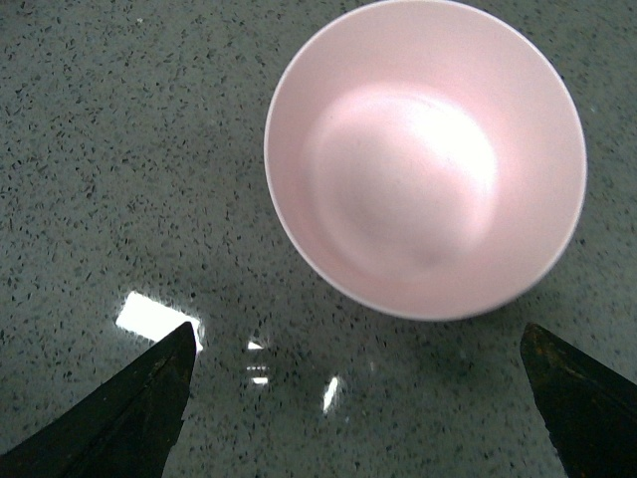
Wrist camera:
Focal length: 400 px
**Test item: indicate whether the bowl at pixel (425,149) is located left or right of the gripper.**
right

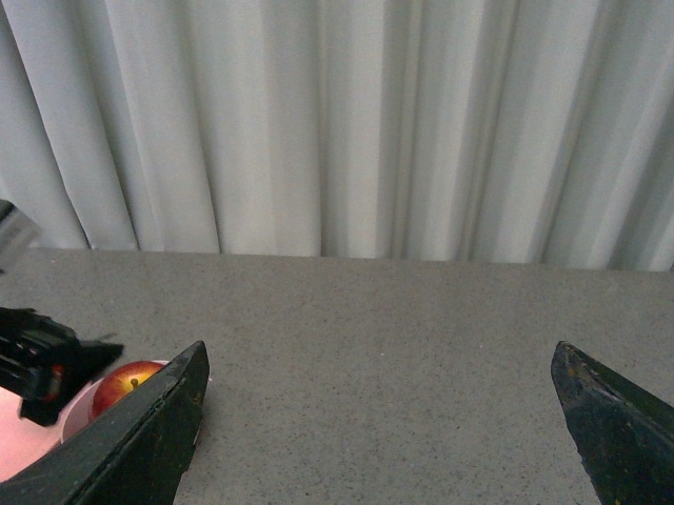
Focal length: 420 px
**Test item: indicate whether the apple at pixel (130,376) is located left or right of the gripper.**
left

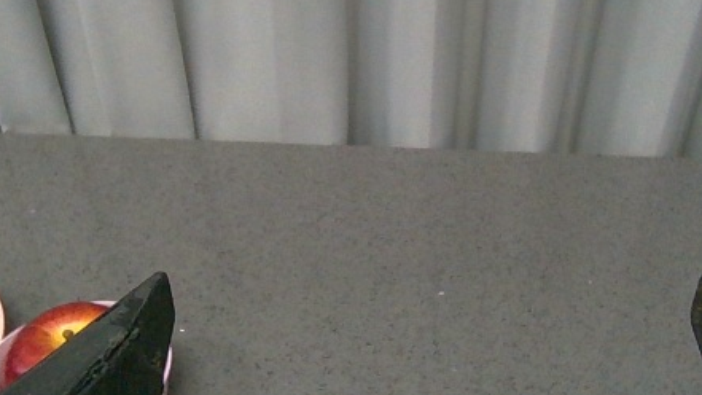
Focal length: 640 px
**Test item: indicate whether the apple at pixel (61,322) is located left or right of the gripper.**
left

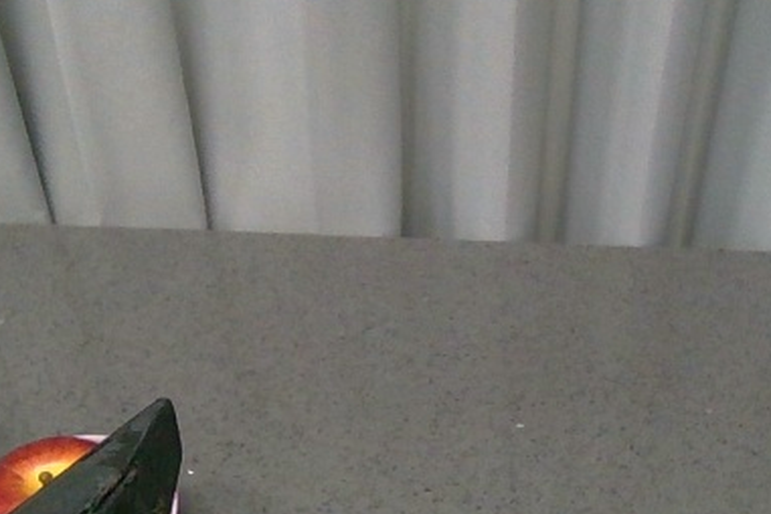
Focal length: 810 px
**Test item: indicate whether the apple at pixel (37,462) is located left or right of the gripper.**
left

